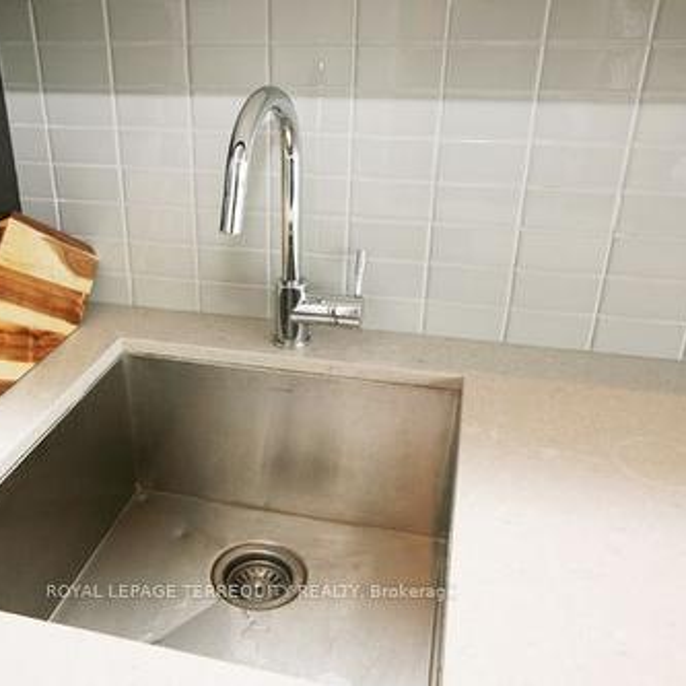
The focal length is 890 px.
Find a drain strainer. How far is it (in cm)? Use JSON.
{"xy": [258, 575], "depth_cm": 97.1}
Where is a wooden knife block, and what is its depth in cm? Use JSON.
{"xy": [5, 322], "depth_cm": 92.1}
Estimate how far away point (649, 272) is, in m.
0.943
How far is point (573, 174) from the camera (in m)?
0.922
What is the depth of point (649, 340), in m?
0.977
